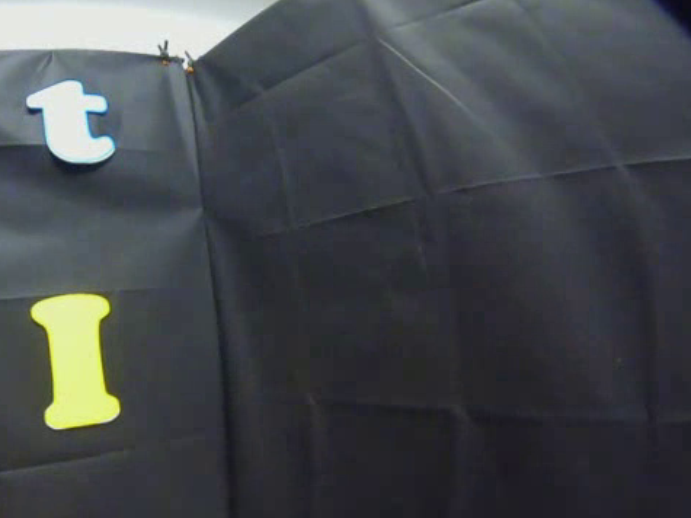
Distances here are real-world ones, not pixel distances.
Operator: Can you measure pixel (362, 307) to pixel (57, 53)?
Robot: I'd say 41.9 in.
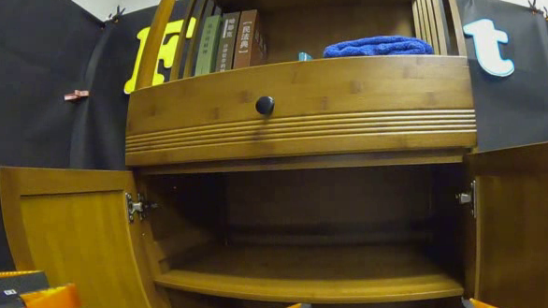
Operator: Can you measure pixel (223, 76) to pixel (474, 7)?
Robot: I'd say 43.2 in.
